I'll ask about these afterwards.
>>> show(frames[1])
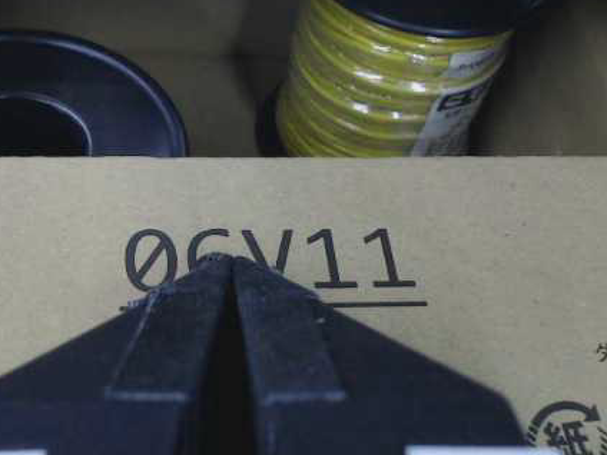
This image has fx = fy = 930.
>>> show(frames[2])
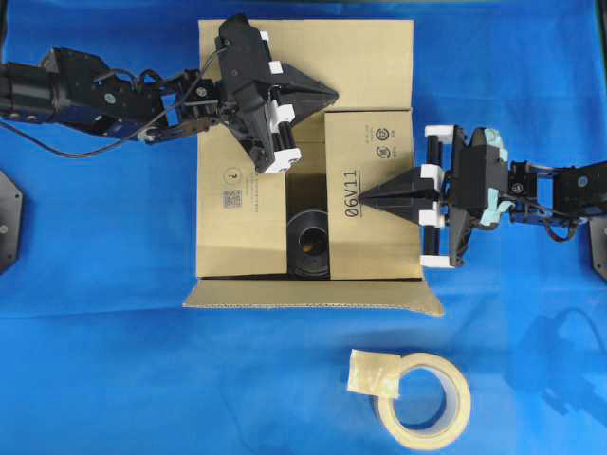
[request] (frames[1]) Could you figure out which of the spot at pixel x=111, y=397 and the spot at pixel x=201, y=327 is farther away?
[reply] the spot at pixel x=201, y=327
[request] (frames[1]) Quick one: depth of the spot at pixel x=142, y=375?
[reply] 4.1 inches
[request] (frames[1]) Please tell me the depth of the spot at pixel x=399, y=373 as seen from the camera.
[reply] 4.1 inches
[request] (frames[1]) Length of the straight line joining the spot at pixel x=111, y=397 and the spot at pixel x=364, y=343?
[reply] 1.3 inches
